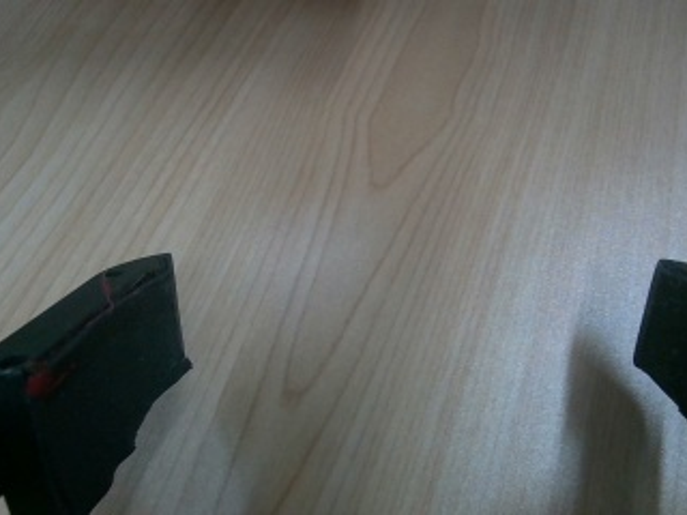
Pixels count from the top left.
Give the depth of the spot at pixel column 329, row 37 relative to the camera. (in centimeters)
15.7 centimeters
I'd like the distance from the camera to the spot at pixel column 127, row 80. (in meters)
0.160 meters
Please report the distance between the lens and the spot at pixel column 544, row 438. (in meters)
0.095 meters
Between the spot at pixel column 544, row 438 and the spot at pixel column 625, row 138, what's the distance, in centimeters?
8.5 centimeters
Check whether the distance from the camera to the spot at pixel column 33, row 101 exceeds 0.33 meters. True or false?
false
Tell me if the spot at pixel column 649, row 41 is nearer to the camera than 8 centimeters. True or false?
false
